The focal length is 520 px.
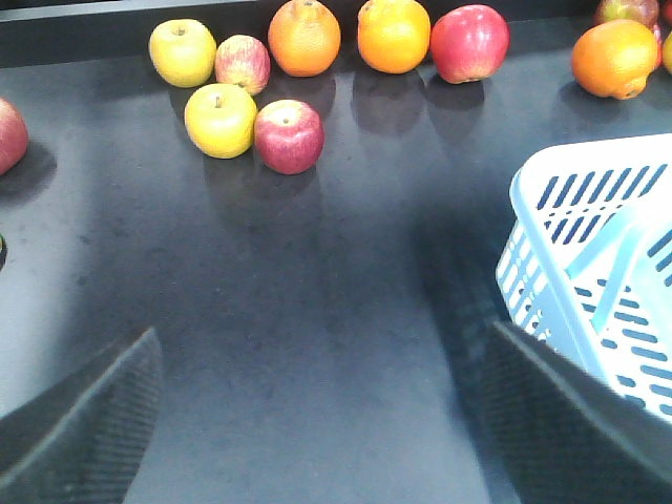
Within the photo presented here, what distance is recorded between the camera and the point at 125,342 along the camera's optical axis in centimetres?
10.6

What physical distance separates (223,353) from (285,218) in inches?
6.20

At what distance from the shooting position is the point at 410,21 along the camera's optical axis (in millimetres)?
627

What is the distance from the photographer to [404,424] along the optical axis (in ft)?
1.444

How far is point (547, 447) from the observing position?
9.1cm

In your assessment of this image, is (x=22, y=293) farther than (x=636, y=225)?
Yes

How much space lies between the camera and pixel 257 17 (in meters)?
0.685

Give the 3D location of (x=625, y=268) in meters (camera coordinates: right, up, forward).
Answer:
(0.181, -0.024, 0.309)

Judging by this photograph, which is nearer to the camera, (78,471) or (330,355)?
(78,471)

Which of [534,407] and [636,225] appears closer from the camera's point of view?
[534,407]

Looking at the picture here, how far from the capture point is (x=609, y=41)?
0.608 meters

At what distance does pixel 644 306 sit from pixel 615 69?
28.0 centimetres

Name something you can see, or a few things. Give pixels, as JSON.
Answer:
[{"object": "basket", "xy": [588, 242]}]

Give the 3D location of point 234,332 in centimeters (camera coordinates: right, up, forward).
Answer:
(-7.8, -9.7, 48.3)

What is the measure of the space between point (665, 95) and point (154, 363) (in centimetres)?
75.8

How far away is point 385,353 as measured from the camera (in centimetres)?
47.4

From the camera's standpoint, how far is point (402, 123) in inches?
25.26

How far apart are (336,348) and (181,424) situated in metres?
0.146
